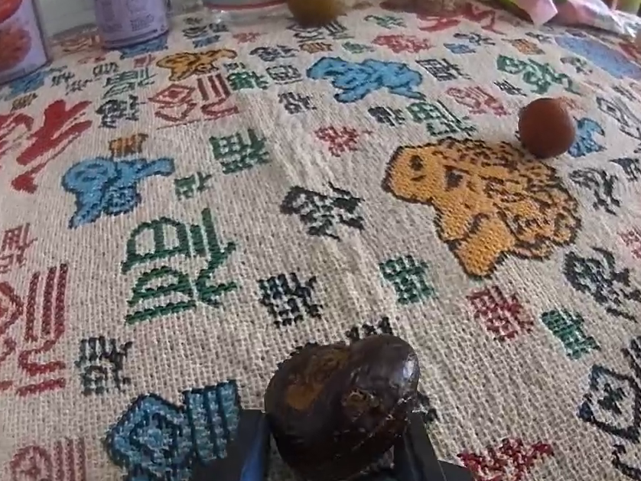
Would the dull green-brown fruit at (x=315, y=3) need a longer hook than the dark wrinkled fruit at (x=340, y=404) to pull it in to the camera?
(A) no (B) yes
(B)
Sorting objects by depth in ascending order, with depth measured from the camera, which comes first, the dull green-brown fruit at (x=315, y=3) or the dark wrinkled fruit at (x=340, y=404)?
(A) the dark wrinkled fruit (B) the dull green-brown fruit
(A)
